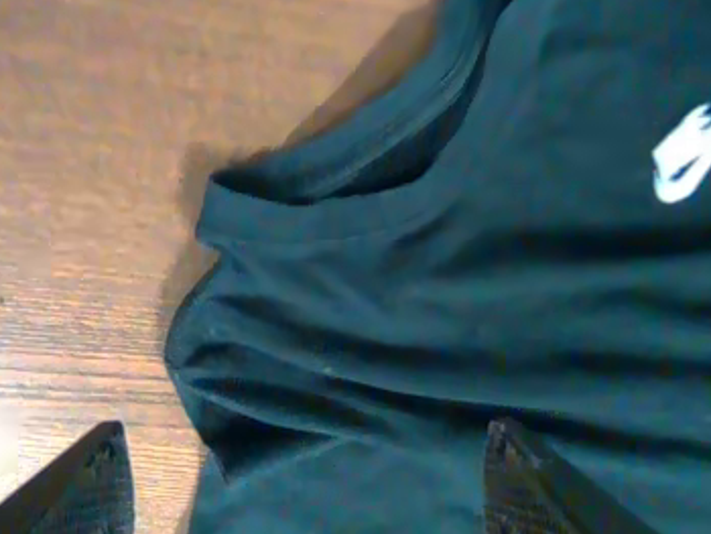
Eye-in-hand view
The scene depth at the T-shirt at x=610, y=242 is 28 cm.
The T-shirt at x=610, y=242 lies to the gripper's right.
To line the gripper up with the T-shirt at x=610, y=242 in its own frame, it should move 13 cm to the right and 6 cm down.
